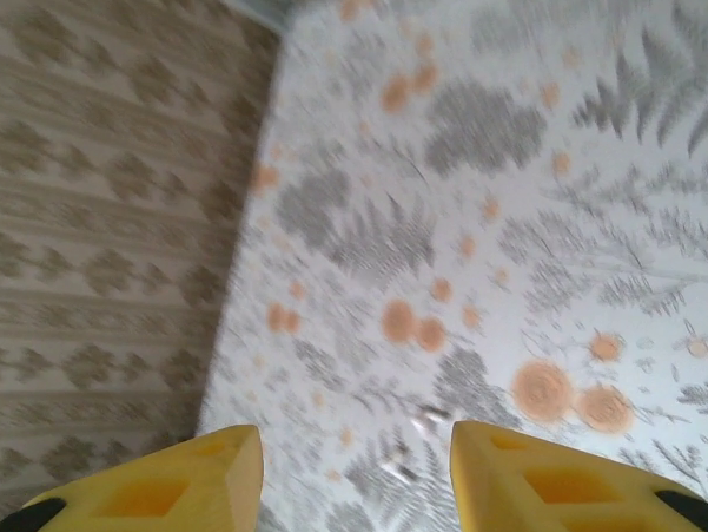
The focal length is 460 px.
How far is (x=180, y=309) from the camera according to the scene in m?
0.739

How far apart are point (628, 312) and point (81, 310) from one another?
2.199ft

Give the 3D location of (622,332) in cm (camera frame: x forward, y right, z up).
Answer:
(28.5, 16.7, -4.1)

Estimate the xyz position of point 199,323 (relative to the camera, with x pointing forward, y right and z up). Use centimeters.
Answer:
(76.4, -25.7, -9.6)

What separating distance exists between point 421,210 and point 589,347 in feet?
0.630

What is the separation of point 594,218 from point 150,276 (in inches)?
24.34

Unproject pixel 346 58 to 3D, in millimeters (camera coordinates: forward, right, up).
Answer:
(563, -9, 254)

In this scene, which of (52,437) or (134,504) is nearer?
(134,504)

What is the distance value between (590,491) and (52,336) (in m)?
0.729

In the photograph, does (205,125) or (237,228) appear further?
(237,228)

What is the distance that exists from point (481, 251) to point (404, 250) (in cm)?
8.5

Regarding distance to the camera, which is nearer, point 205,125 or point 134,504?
point 134,504

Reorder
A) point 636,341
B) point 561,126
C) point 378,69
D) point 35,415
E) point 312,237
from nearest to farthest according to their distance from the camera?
point 636,341 < point 561,126 < point 378,69 < point 312,237 < point 35,415

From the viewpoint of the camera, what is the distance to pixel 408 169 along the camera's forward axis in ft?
1.486

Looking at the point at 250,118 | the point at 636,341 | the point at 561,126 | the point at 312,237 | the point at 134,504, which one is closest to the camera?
the point at 134,504

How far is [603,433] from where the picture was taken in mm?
284

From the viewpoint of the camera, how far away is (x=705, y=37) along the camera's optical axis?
0.277 metres

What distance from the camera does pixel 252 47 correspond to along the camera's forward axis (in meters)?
0.738

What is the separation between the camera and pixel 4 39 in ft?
1.799

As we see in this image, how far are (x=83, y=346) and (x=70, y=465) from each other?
0.600ft

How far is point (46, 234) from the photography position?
609 millimetres

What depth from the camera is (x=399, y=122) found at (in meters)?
0.473

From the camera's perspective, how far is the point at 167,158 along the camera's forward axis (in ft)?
2.260
